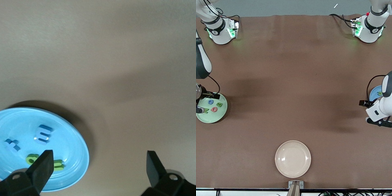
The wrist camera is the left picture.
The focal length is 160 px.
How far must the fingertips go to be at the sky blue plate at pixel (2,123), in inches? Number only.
8.3
